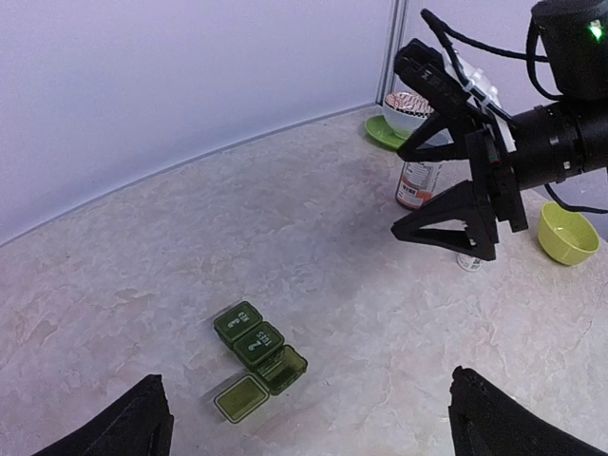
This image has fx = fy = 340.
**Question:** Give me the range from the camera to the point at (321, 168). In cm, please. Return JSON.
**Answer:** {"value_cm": 53.2}

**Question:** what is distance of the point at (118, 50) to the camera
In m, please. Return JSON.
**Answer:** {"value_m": 0.375}

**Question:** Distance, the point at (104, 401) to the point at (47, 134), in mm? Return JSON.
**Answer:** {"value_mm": 368}

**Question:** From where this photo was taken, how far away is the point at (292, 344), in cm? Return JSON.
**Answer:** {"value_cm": 30.5}

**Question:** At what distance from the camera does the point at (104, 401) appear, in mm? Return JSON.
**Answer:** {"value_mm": 238}

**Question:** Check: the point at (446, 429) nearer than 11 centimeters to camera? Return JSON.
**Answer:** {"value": false}

